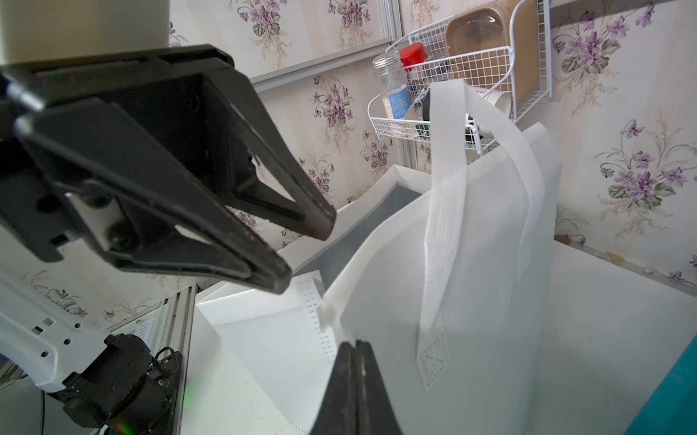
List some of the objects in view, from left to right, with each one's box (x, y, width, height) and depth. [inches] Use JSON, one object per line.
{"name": "white wire basket", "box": [368, 0, 184, 154], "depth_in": 15.3}
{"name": "clear jar with blue label", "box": [372, 50, 40, 69], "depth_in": 20.1}
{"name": "red lid jar", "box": [400, 42, 28, 25], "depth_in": 20.6}
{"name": "brown plastic container", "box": [445, 0, 94, 102], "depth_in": 14.7}

